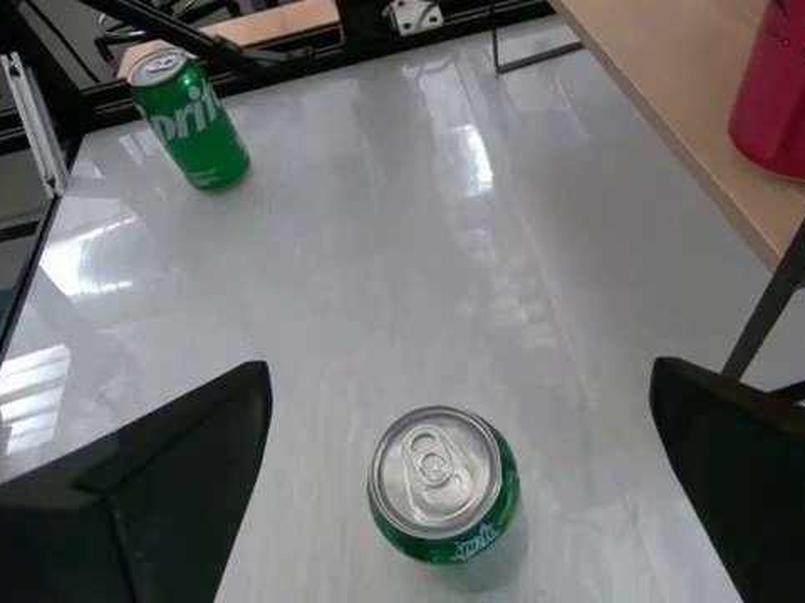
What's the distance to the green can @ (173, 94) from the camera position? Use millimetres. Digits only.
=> 459
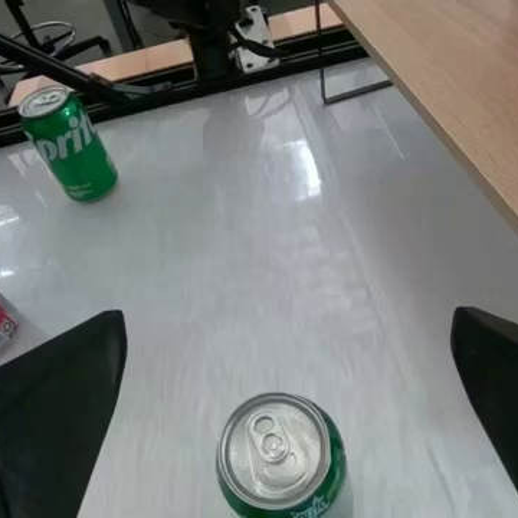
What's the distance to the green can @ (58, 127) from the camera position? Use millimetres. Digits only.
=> 480
